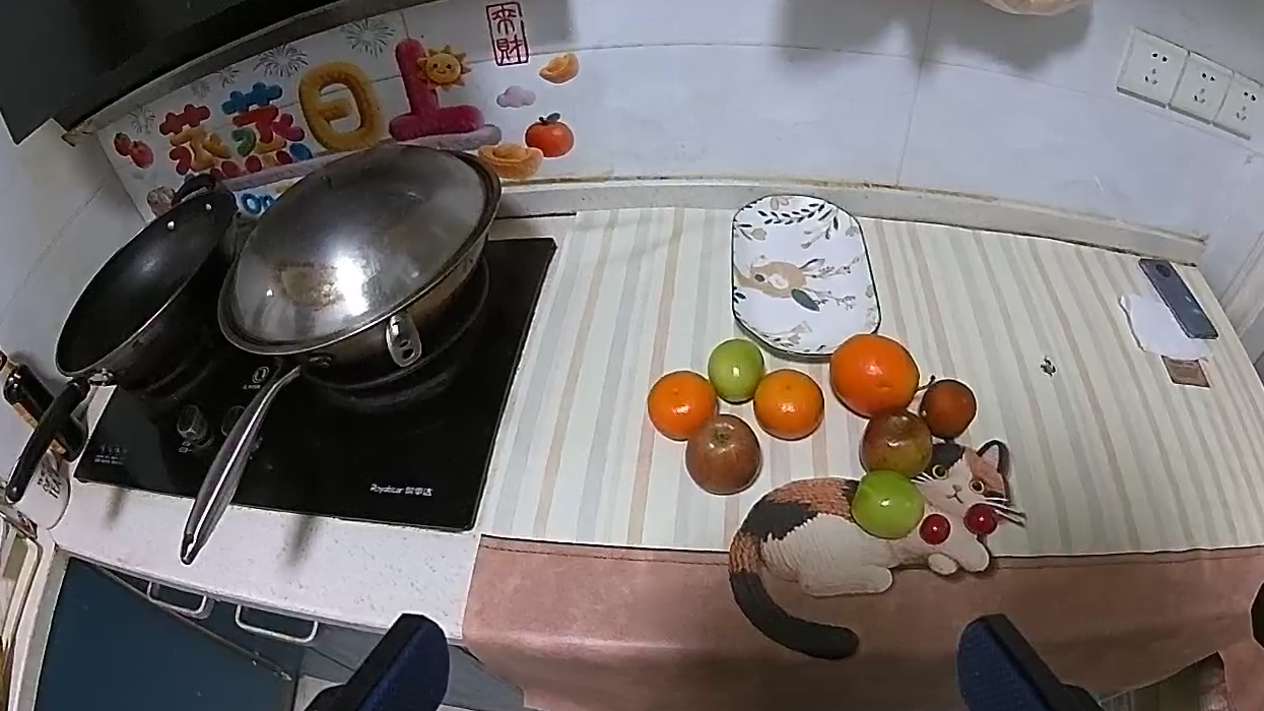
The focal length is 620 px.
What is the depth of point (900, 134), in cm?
67.4
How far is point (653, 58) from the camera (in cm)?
61.0
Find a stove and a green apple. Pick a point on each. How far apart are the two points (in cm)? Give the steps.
Stove: at (410, 464), depth ≈ 56.2 cm
Green apple: at (737, 359), depth ≈ 57.8 cm
Gap across the image ≈ 33.4 cm
Depth gap = 57.8 − 56.2 = 1.6 cm
Total distance = √(gap across the image² + depth gap²) = √(33.4² + 1.6²) = 33.4 cm
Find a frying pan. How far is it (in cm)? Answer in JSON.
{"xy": [179, 267], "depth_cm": 63.0}
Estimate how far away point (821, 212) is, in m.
0.739
